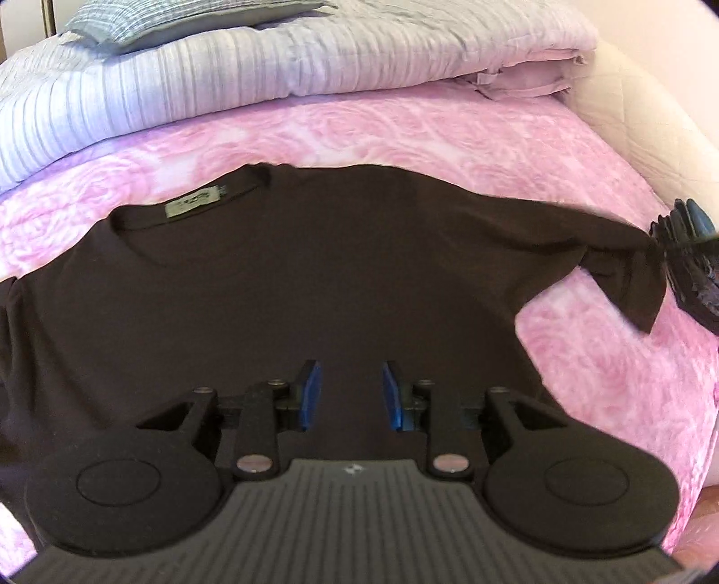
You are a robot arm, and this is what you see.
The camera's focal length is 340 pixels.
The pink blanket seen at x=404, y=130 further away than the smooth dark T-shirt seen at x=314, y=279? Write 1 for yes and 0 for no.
1
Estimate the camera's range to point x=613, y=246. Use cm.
35.7
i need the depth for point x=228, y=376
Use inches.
8.3
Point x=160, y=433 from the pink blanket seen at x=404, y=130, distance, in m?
0.473
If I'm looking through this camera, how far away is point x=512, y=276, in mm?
312
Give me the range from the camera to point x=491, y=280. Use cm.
30.2
